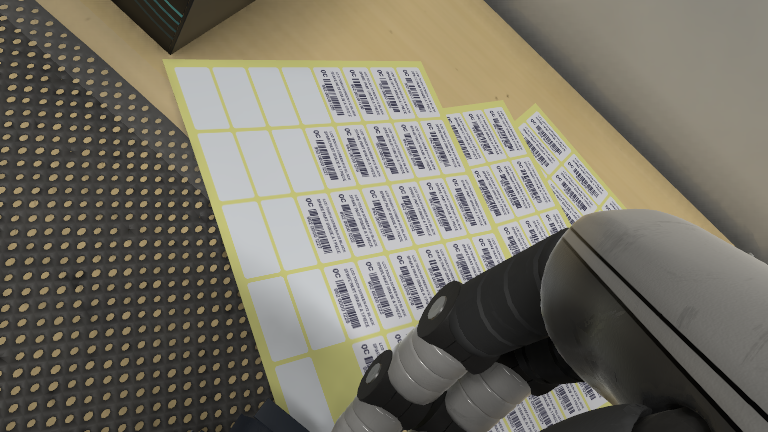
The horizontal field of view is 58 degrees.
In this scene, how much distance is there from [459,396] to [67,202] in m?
0.18

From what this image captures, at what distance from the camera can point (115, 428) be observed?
25.3cm

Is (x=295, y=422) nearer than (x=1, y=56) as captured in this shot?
Yes

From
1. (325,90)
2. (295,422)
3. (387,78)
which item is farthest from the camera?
(387,78)

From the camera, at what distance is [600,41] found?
19.74 inches

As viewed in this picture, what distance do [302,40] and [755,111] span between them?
12.54 inches

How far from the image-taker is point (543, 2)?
0.50m

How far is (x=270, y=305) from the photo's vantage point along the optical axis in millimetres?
306

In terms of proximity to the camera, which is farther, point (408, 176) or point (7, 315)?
point (408, 176)

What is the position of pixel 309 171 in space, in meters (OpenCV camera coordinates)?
(-0.038, -0.023, 0.353)

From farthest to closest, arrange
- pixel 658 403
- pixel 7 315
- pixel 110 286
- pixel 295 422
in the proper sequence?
pixel 110 286 > pixel 7 315 > pixel 295 422 > pixel 658 403

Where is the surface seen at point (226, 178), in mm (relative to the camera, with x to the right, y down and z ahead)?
(-74, -18, 324)

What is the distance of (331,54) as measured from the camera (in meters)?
0.40

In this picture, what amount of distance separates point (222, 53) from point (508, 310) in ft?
0.77

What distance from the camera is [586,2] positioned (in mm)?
489

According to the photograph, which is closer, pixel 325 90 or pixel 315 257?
pixel 315 257

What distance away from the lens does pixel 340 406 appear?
0.989 ft

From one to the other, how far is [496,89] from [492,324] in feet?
0.97

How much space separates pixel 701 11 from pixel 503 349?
1.160ft

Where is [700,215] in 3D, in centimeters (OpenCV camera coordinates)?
(24.2, 0.0, 52.6)

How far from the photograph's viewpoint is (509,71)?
0.48m

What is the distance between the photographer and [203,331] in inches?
11.26

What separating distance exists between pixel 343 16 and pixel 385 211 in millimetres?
134
